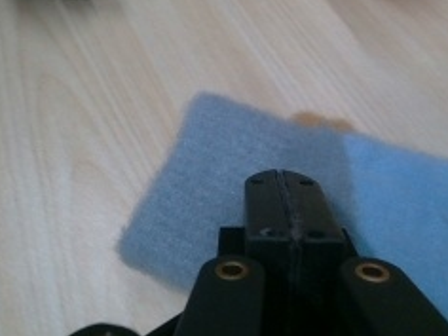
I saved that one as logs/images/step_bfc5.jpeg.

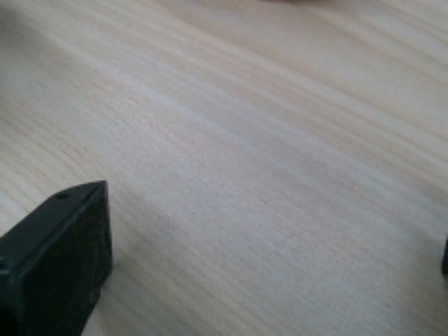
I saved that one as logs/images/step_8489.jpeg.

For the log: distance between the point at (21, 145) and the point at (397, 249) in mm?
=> Roughly 108mm.
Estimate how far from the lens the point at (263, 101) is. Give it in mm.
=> Roughly 127mm.
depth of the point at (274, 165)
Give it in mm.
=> Roughly 116mm.
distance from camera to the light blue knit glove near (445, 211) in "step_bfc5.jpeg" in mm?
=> Roughly 113mm.
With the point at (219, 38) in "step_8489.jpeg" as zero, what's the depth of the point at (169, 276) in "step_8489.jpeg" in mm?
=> Roughly -39mm.
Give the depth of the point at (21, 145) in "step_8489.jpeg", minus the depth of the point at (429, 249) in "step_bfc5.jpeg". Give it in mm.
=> 29mm.
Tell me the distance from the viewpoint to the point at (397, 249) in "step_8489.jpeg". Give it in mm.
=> Roughly 104mm.
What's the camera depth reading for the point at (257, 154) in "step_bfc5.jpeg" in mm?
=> Roughly 129mm.
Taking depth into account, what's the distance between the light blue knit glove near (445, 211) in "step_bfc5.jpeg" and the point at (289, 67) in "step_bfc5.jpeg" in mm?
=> Roughly 67mm.
